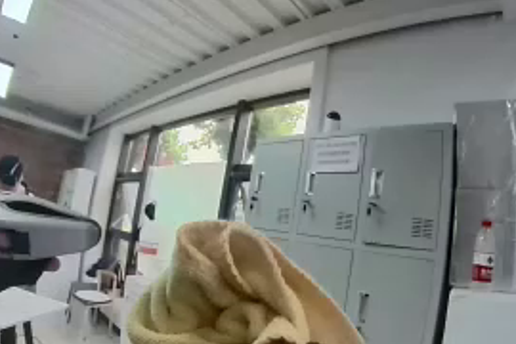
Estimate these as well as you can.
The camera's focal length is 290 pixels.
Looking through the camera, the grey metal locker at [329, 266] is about 43.6 in away.
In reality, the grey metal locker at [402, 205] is 10.8 in wide.
